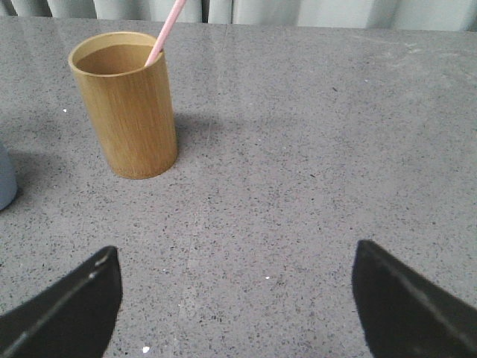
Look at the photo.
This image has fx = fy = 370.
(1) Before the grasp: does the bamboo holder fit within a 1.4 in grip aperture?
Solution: No
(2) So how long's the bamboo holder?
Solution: Around 5.7 in
